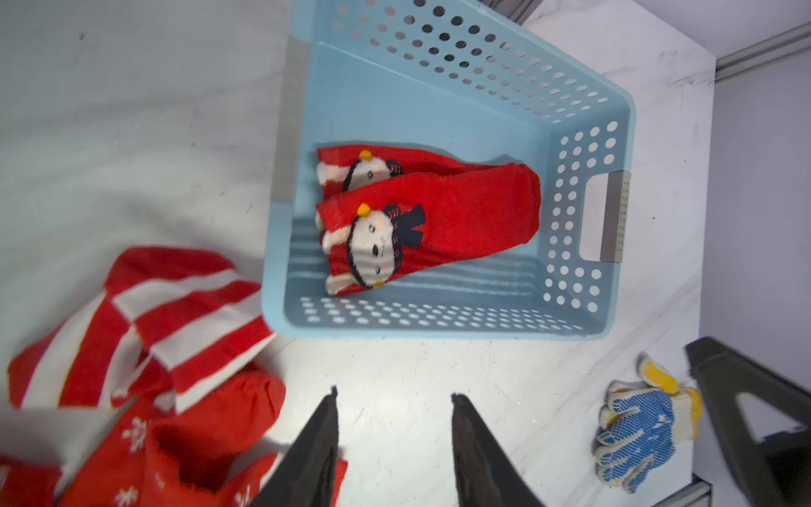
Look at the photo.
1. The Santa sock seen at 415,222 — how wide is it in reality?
81 mm.
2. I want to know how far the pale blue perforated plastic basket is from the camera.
253 mm.
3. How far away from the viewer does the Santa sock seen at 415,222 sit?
245 mm.
